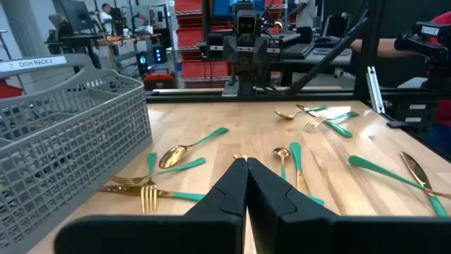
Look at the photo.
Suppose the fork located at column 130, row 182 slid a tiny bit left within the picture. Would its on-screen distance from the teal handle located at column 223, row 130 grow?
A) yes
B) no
A) yes
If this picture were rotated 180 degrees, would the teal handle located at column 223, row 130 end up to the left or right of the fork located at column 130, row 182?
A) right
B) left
B) left
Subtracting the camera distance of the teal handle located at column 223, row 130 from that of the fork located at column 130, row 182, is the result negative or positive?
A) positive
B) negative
B) negative
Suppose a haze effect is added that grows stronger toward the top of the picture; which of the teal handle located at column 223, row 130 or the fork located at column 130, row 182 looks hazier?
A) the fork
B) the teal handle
B) the teal handle
